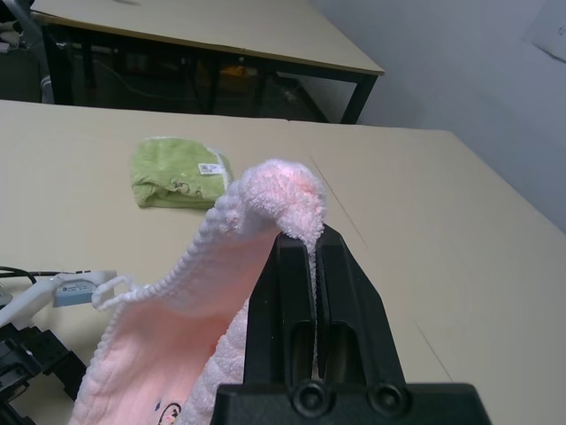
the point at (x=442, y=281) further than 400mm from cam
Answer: yes
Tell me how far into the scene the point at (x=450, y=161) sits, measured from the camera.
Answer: 92.1cm
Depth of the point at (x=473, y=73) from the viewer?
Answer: 125.9cm
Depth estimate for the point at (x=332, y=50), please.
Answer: 135.3cm
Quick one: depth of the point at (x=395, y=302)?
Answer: 50.3cm
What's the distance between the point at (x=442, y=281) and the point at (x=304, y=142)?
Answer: 39.4cm
